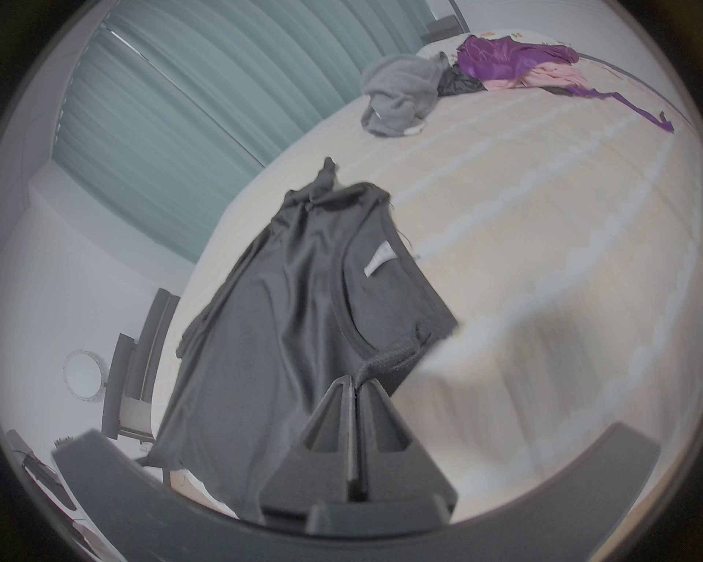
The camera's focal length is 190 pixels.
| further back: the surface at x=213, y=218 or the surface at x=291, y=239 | the surface at x=213, y=218 |
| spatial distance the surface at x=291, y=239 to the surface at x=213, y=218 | 194.7 cm |
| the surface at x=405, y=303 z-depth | 13.4 cm |
